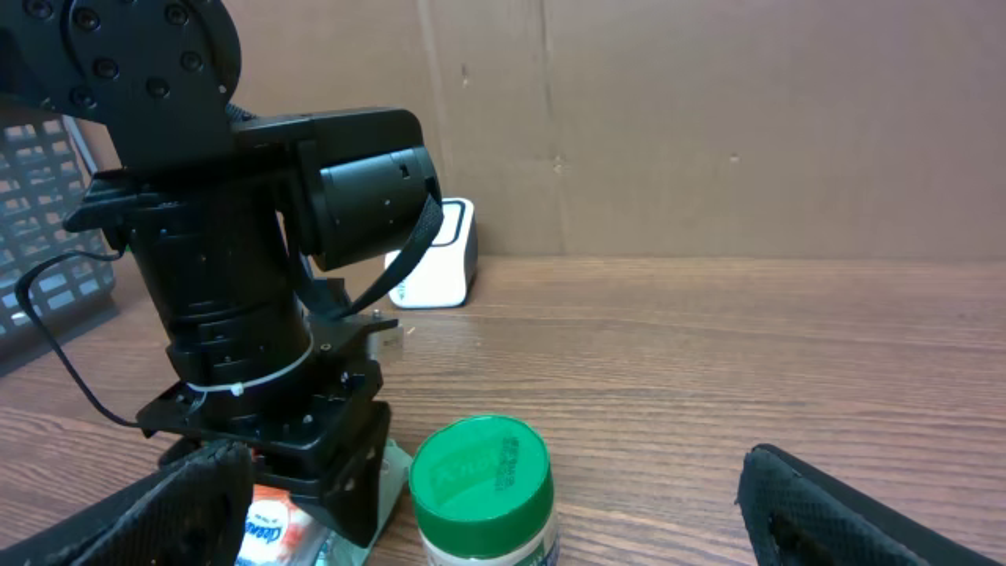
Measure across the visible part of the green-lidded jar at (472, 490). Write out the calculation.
Real size ≈ 6.2 cm
Opposite edges: (412, 490), (552, 490)
Size in pixels = 552 − 412 = 140 px
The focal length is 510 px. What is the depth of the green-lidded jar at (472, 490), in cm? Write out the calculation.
Distance = focal length × real size ÷ size in pixels = 510 × 6.2 ÷ 140 = 22.6 cm
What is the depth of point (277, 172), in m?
0.21
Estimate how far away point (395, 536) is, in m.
0.30
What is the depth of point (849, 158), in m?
0.50
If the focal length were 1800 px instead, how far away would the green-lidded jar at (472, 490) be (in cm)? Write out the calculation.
Distance = focal length × real size ÷ size in pixels = 1800 × 6.2 ÷ 140 = 79.7 cm
